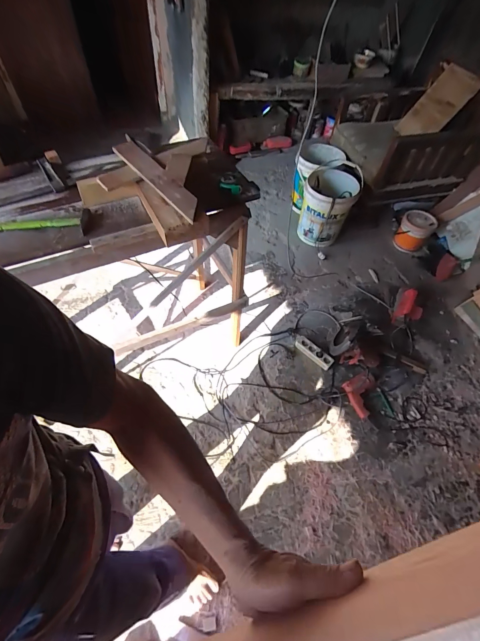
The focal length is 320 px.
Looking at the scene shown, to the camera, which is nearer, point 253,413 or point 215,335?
point 253,413

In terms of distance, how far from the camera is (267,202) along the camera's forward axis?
2267mm

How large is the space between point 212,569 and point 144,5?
9.328ft

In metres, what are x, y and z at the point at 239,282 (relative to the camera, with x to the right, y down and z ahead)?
(-0.001, -0.144, 1.195)

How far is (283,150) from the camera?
2.590m

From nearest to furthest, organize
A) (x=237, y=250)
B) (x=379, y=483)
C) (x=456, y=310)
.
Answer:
(x=237, y=250) → (x=379, y=483) → (x=456, y=310)

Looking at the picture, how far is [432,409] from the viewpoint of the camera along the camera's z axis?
143.6cm

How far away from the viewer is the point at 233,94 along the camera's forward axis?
6.998 ft

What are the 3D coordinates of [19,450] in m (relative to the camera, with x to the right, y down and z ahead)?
(-0.182, 0.108, 0.263)

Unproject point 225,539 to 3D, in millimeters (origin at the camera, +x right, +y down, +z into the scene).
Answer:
(-15, 229, 332)

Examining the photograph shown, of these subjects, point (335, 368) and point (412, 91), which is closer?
point (335, 368)

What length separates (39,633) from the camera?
349mm

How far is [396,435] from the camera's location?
1361 mm

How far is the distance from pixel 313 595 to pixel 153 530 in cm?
106.1

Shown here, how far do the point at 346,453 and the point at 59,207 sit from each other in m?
1.337

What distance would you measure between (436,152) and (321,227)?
81.3 centimetres

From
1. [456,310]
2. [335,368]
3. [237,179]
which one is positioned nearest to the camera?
[237,179]

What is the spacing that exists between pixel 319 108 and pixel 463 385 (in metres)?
2.196

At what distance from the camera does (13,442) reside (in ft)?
0.829

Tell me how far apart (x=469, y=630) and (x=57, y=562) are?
41.7cm

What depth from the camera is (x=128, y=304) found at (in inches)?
65.04

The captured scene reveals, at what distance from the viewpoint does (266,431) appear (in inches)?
52.61

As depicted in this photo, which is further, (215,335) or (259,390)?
(215,335)
